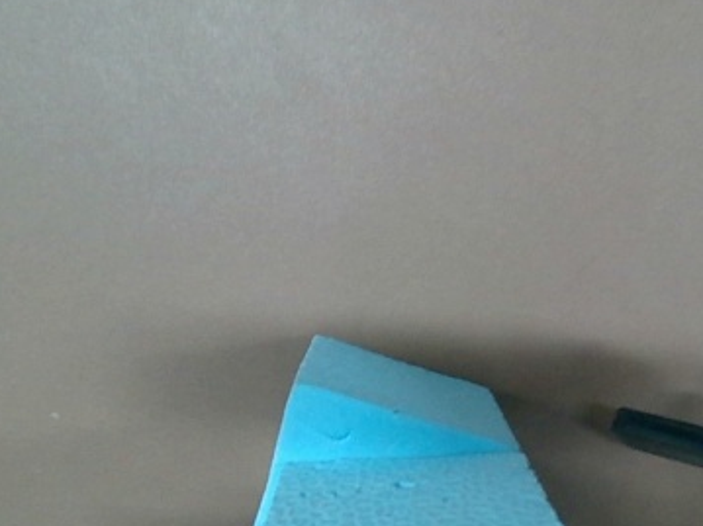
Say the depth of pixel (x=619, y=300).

approximately 9.5 in

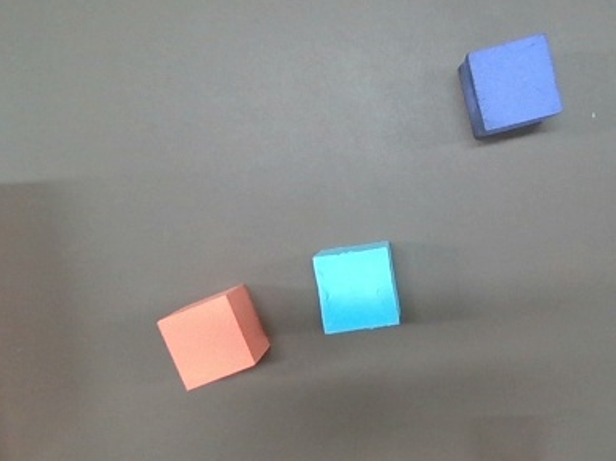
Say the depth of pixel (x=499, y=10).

approximately 19.4 in

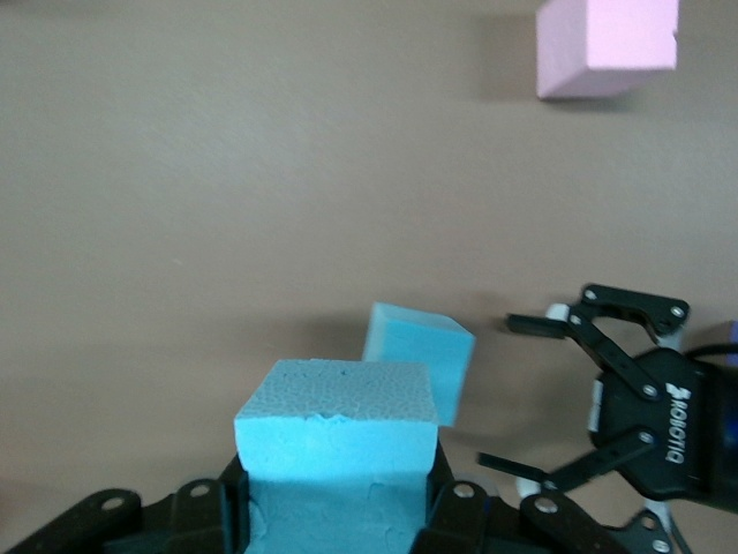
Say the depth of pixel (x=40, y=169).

approximately 11.6 in

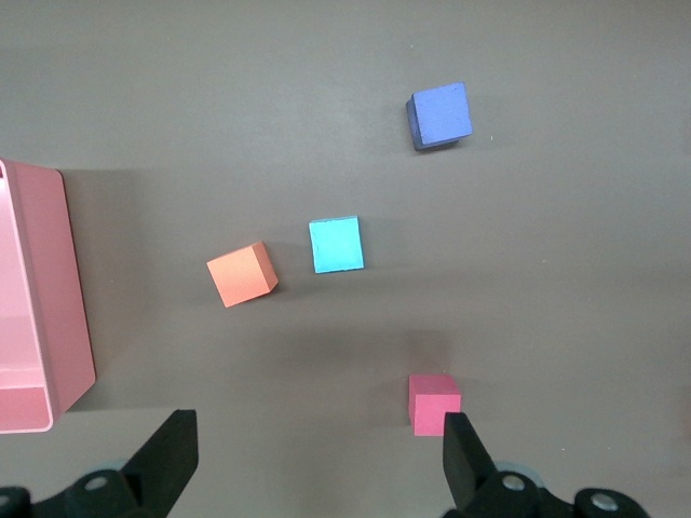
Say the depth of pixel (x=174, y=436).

approximately 5.2 in

